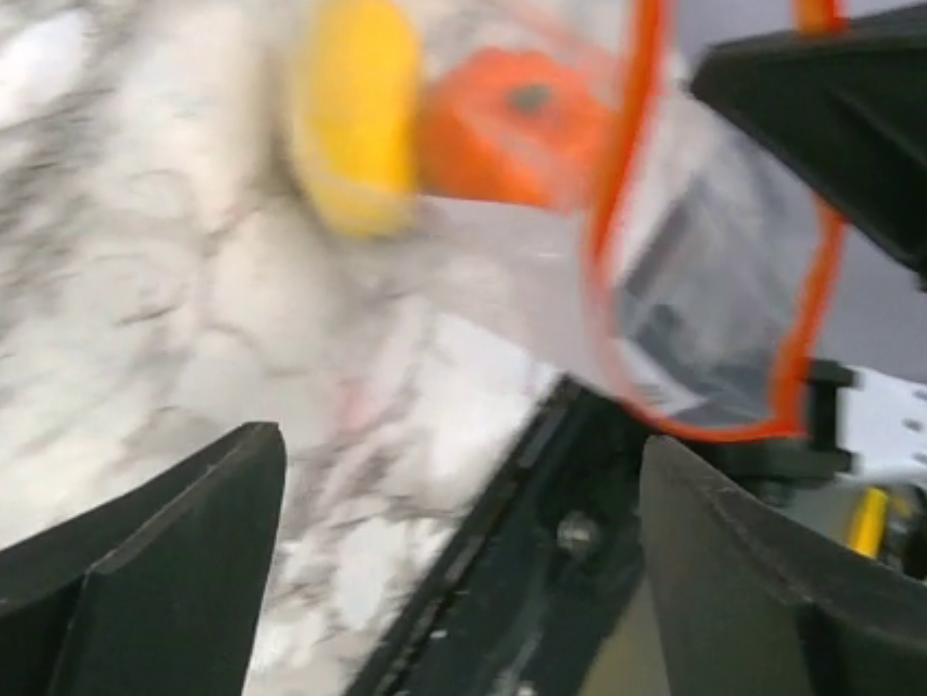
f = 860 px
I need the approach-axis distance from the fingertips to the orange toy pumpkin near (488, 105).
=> 21.2 centimeters
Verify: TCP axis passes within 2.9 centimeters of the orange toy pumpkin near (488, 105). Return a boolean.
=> false
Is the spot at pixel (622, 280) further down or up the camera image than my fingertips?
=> up
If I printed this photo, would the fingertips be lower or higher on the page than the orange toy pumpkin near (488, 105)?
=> lower
